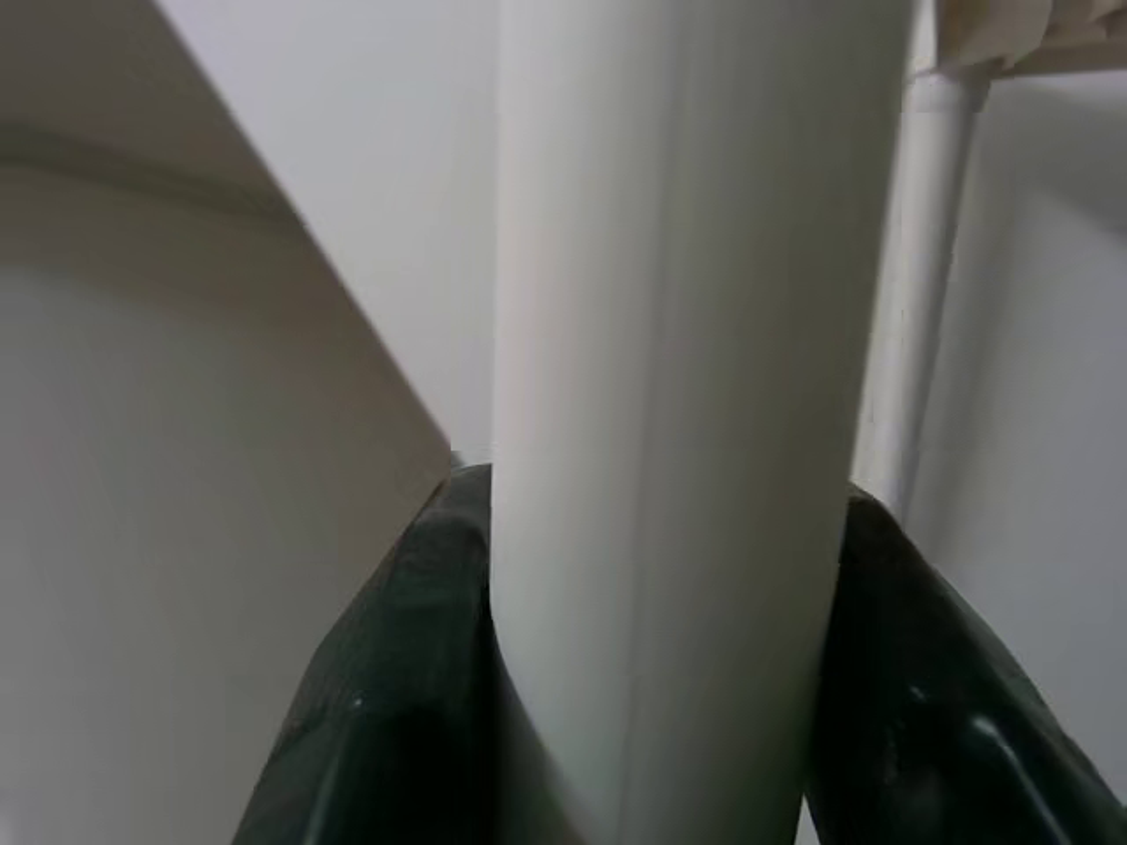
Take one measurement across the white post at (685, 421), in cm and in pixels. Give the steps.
True span ≈ 3.0 cm
Edges: (496, 418), (853, 425)
Apparent span = sqrt((853 - 496)^2 + (425 - 418)^2) = 357 px
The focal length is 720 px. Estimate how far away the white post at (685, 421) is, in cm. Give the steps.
Depth = focal length * true span / apparent span = 720 * 3.0 / 357 = 6.1 cm
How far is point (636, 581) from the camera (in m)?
0.055
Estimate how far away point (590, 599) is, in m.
0.057
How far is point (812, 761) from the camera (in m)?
0.067
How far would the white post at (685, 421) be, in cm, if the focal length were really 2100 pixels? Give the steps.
Depth = focal length * true span / apparent span = 2100 * 3.0 / 357 = 17.6 cm
